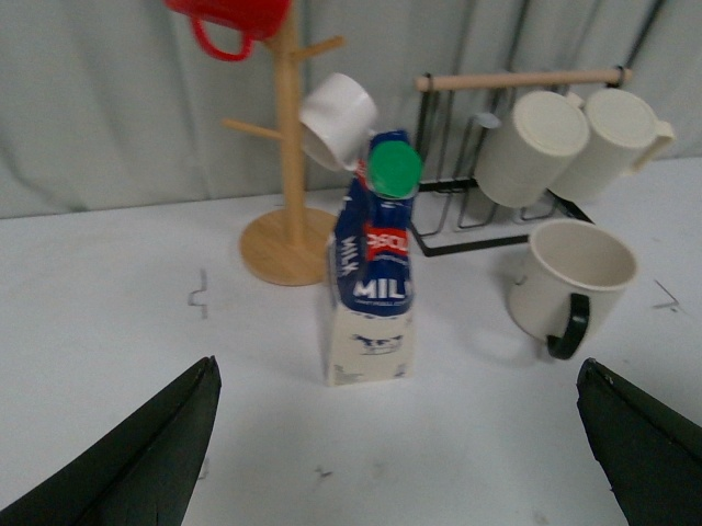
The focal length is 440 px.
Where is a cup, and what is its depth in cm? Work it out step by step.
Location: (578, 269)
Opposite edges: (528, 332), (601, 229)
Apparent size = √((601 - 528)² + (332 - 229)²) = 126 px
Real size ≈ 11.7 cm
Distance from the camera = focal length × real size / apparent size = 440 × 11.7 / 126 = 40.9 cm
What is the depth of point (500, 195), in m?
0.47
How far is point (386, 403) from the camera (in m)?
0.36
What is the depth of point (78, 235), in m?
0.50
